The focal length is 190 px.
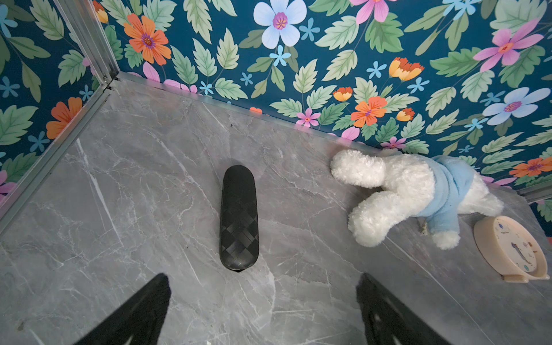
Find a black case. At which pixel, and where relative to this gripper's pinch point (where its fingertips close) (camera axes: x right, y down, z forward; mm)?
(239, 217), offset (-44, 15, 210)

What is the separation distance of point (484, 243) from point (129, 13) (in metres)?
0.84

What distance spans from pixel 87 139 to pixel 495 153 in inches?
36.07

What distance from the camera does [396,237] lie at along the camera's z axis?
400mm

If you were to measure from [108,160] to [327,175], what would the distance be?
0.42 metres

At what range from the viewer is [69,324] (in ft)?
0.77

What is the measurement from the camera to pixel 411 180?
348 mm

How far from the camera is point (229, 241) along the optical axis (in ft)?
0.94

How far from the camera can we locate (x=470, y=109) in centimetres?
40.5

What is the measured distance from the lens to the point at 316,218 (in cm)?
37.7

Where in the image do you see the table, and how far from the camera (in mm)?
[120, 179], 324 mm

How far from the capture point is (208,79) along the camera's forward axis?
422mm

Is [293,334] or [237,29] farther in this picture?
[237,29]

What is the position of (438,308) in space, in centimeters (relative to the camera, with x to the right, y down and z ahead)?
(31.5, 23.1, 35.2)

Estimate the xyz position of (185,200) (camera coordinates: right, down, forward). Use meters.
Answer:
(-0.140, 0.044, 0.334)

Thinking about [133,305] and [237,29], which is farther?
[237,29]

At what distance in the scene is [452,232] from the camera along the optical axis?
342mm

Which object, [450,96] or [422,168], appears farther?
[450,96]

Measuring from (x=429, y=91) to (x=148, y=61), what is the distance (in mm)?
579
